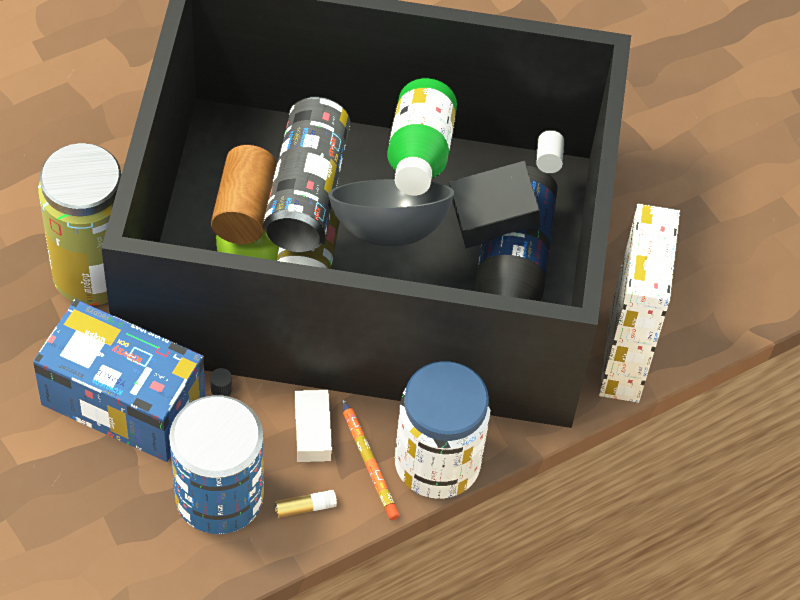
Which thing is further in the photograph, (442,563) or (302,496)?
(442,563)

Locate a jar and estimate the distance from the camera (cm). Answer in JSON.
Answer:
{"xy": [78, 217], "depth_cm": 172.2}

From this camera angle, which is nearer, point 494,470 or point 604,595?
point 494,470

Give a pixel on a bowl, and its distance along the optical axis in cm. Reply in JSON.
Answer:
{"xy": [389, 219], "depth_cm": 169.1}

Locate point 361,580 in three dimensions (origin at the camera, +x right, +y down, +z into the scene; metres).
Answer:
(-0.050, 0.361, 2.688)

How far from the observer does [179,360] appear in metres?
1.73

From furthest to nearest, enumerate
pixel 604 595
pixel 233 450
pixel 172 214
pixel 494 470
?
pixel 604 595 > pixel 172 214 > pixel 494 470 > pixel 233 450

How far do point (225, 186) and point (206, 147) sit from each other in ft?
0.53

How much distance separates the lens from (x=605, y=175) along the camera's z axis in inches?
68.16

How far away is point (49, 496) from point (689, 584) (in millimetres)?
1198

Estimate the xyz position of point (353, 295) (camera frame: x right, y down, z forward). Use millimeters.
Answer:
(-37, -4, 1670)

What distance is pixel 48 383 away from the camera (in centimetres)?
174.0

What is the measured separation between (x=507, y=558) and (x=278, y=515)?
1029 millimetres

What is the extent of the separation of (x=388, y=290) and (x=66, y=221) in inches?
11.01

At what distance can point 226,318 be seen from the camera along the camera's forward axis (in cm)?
173.0

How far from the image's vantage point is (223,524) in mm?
1706

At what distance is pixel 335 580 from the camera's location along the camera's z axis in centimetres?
268.7

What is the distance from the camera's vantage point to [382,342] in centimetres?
172.4

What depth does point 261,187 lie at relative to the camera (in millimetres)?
1780
